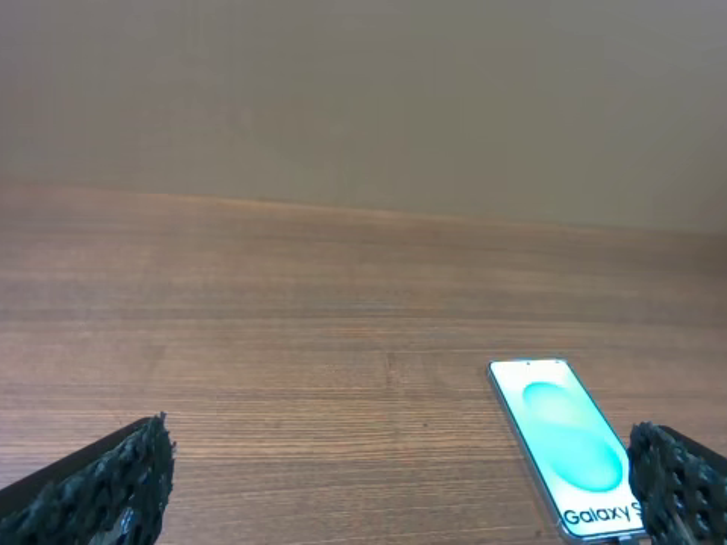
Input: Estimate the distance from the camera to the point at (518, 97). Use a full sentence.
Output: The estimated depth of the point at (518, 97) from the camera is 22.5 in.
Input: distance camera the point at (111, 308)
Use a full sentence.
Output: By my estimate, the point at (111, 308) is 16.2 in from the camera.
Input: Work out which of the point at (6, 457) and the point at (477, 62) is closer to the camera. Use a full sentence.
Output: Comparing how far the point at (6, 457) and the point at (477, 62) are from the camera, the nearer is the point at (6, 457).
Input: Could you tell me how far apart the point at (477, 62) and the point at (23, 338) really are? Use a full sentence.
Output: Measured in 3D, the distance from the point at (477, 62) to the point at (23, 338) is 19.7 in.
